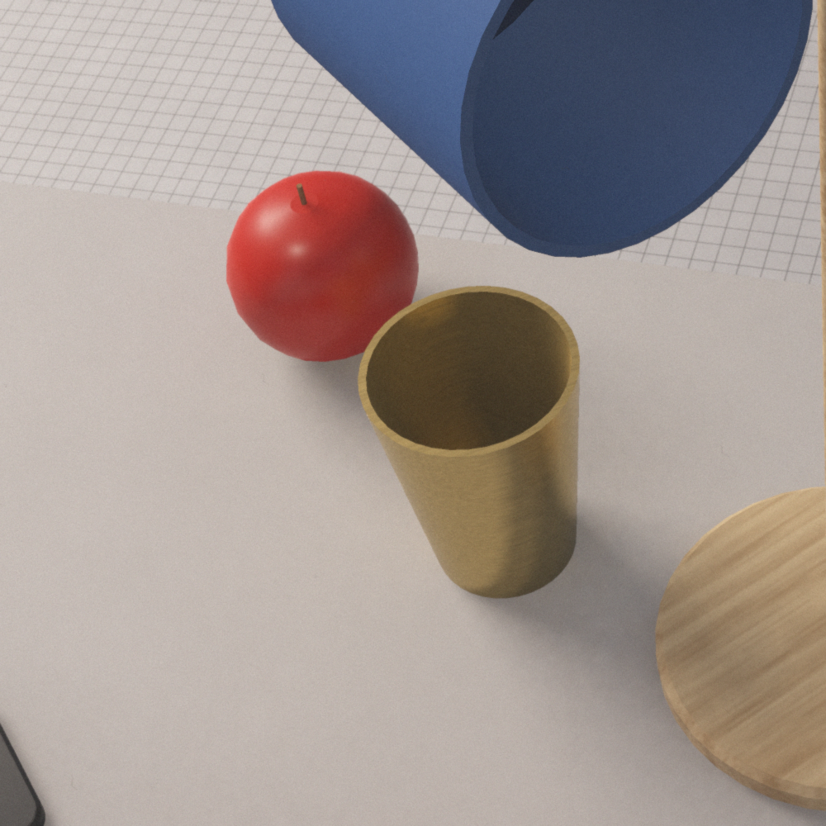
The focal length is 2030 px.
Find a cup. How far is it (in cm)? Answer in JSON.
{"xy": [476, 399], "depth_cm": 79.5}
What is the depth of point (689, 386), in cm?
84.9
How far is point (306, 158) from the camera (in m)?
2.229
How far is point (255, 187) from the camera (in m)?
2.213
